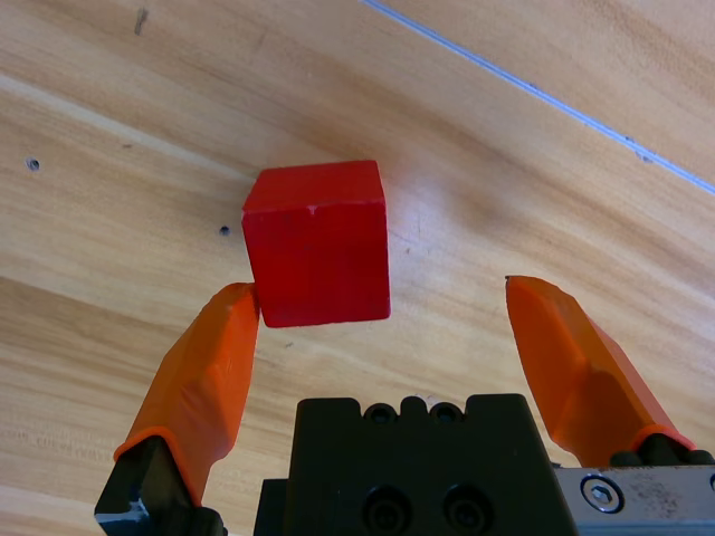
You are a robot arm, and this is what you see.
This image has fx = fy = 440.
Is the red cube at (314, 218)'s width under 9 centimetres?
Yes

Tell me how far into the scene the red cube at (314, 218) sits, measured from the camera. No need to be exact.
0.12 metres

